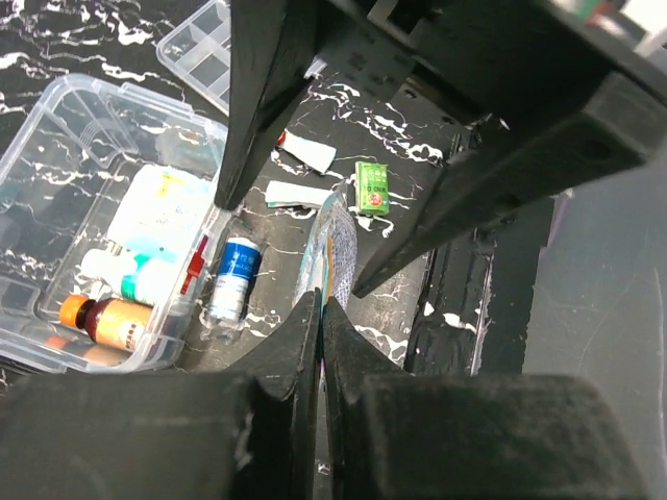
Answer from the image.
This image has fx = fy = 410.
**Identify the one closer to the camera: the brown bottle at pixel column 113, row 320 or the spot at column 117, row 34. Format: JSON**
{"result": "brown bottle at pixel column 113, row 320"}

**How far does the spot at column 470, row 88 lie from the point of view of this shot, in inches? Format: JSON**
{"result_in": 5.0}

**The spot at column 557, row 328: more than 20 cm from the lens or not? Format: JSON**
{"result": true}

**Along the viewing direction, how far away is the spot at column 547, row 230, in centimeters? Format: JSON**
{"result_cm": 47.9}

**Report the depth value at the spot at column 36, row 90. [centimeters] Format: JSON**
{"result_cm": 45.8}

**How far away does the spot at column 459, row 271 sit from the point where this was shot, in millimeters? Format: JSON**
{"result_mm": 458}

